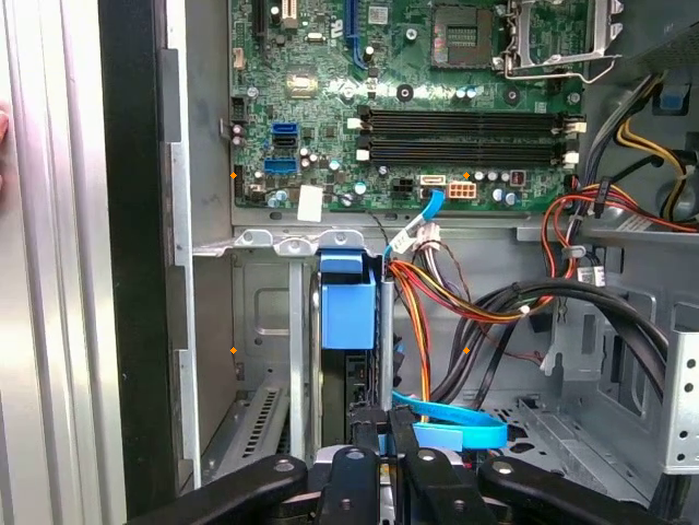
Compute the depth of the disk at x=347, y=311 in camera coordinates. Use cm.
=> Around 17.5 cm.
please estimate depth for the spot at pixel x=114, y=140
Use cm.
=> Around 14.9 cm.
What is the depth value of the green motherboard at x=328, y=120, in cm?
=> Around 30.3 cm.
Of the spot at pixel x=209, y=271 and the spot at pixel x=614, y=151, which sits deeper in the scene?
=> The spot at pixel x=614, y=151.
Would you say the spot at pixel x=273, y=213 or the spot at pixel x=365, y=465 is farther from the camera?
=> The spot at pixel x=273, y=213.
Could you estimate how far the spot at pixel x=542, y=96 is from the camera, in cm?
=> Around 30.1 cm.
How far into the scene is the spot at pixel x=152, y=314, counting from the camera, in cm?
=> Around 15.7 cm.
